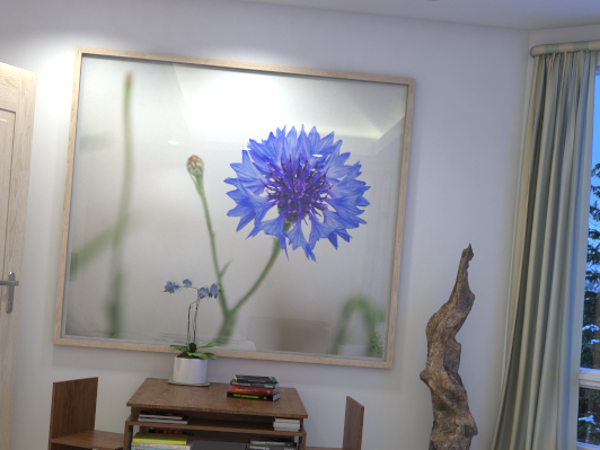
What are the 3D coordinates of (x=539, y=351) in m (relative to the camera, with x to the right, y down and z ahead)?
(1.17, 0.62, 4.83)

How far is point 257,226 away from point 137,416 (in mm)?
1245

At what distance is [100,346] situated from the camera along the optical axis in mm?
4907

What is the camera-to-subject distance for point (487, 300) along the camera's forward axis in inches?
199

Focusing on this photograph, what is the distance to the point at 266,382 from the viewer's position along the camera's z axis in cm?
443

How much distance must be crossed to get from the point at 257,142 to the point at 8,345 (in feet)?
5.08

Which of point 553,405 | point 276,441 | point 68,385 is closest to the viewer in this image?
point 276,441

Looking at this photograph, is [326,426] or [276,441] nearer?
[276,441]

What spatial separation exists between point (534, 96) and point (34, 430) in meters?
2.99

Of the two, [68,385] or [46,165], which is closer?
[68,385]

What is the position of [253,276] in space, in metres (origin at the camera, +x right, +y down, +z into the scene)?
(-0.23, 0.26, 4.98)

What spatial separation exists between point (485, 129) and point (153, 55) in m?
1.70

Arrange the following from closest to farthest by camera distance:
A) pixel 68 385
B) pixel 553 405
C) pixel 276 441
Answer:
pixel 276 441
pixel 68 385
pixel 553 405

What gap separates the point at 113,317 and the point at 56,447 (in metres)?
0.75

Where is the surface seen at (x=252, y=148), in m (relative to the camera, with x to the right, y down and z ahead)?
(-0.24, -0.38, 5.01)

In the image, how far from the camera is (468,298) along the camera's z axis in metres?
4.83

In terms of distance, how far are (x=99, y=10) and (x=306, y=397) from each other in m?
2.17

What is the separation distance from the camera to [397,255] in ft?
16.4

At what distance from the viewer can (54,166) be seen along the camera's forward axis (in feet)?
16.3

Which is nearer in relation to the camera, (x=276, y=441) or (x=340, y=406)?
(x=276, y=441)

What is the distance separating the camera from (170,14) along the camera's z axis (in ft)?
16.5

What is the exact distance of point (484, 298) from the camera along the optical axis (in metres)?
5.06

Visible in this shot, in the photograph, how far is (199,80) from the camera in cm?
501
